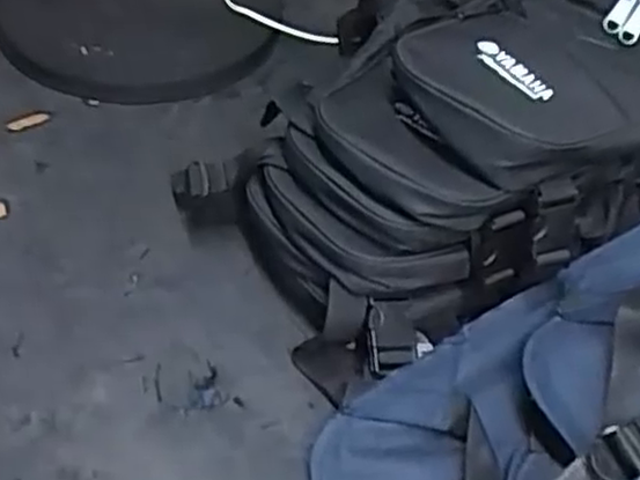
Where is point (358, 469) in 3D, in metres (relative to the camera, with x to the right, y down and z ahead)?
(0.023, 0.141, 0.509)

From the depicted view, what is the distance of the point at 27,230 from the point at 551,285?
39.1 centimetres

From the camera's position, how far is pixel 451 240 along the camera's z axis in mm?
533

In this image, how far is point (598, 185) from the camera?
58.8cm

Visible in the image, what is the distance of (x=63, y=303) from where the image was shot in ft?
1.918

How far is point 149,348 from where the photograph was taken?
563mm

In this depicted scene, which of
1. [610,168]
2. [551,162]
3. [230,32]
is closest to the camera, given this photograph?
[551,162]

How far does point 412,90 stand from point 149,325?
244mm

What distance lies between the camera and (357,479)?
50.5 centimetres

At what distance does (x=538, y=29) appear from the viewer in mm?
606

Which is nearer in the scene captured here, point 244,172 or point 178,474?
point 178,474

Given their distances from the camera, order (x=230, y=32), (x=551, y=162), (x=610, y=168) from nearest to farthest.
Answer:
(x=551, y=162) → (x=610, y=168) → (x=230, y=32)

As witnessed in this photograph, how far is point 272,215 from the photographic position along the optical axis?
0.583m

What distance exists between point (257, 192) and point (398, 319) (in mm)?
139

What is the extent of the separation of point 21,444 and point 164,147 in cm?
29.5

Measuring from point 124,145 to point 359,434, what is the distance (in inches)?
13.27

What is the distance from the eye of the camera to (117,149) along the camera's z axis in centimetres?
69.9

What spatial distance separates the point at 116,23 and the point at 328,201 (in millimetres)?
358

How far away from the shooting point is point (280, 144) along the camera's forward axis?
0.594 meters

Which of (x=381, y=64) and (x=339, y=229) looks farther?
(x=381, y=64)

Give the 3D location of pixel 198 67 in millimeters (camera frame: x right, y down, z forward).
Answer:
(-113, -160, 759)

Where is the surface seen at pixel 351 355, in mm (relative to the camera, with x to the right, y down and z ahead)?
(22, 81, 576)
